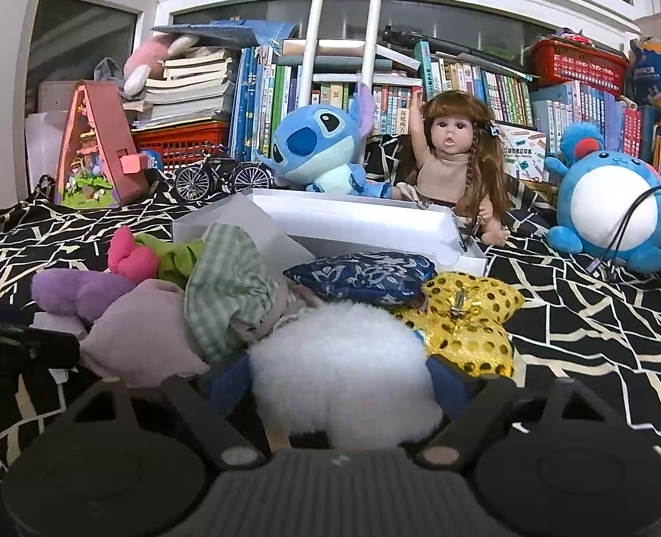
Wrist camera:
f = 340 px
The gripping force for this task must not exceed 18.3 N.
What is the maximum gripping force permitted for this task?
18.3 N
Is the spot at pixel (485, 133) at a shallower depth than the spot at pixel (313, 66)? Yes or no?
yes
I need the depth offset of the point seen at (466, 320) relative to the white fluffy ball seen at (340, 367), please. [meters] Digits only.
0.049
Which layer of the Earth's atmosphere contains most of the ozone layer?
The stratosphere
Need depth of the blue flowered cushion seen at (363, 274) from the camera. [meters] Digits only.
0.182
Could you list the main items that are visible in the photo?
The photo shows books, red baskets, plush toys, a doll, a model bicycle, a toy house, a white box and several soft fabric items.
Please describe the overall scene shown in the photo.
An open white box sits on a black patterned fabric, with assorted soft items gathered in front of it. Behind the box are a doll, plush toys and a model bicycle. Rows of books and red baskets line the background near the windows.
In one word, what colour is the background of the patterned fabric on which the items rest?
Black
